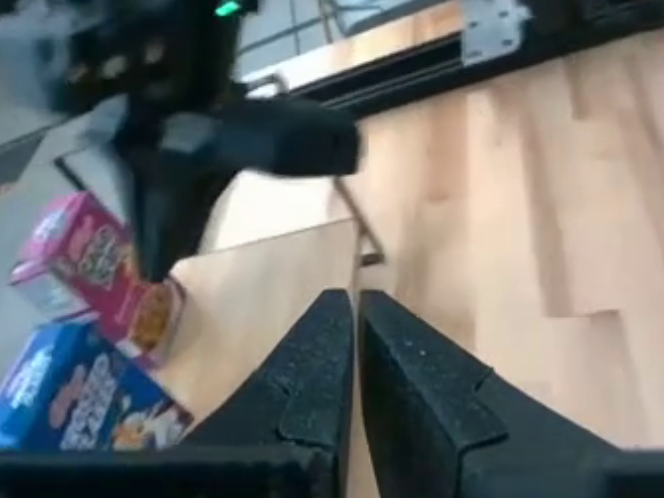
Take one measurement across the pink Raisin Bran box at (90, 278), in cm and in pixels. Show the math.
True span ≈ 12.9 cm
Edge pixels: (37, 225), (165, 353)
Apparent span = √((165 − 37)² + (353 − 225)²) = 181 px
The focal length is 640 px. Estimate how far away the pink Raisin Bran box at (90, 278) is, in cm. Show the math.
Depth = focal length × true span ÷ apparent span = 640 × 12.9 ÷ 181 = 45.6 cm
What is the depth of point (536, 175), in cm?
48.9
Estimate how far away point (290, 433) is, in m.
0.061
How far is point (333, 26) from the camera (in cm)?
128.1
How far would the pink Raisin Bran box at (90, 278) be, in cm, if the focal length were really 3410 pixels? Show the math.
Depth = focal length × true span ÷ apparent span = 3410 × 12.9 ÷ 181 = 243.0 cm
